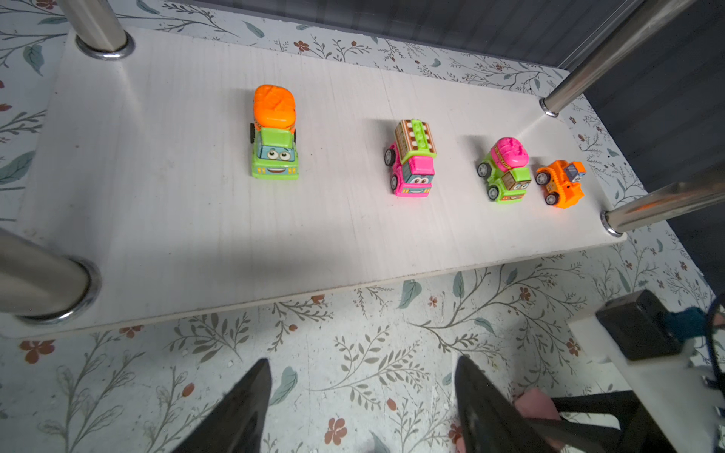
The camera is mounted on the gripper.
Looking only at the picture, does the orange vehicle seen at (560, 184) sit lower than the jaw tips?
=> No.
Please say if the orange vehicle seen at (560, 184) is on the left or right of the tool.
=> Right.
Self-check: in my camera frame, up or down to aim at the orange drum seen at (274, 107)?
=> Up.
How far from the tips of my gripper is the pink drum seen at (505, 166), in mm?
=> 206 mm.
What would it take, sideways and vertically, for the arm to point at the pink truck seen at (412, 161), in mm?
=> Right 38 mm and up 44 mm.
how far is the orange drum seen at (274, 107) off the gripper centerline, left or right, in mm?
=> Left 52 mm.
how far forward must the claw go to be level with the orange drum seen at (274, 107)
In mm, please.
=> 108 mm.
